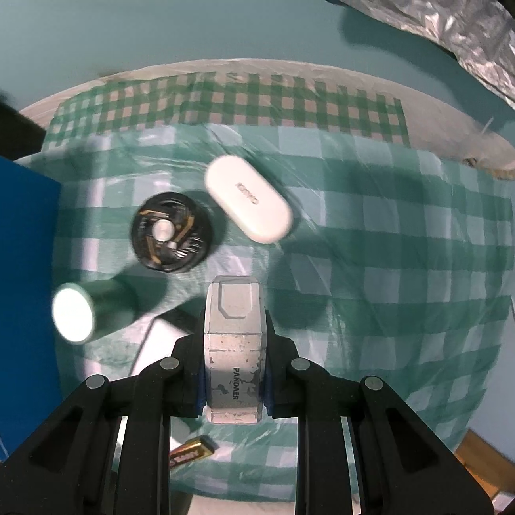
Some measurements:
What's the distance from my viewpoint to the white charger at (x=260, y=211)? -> about 160 mm
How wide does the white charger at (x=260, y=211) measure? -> about 35 mm
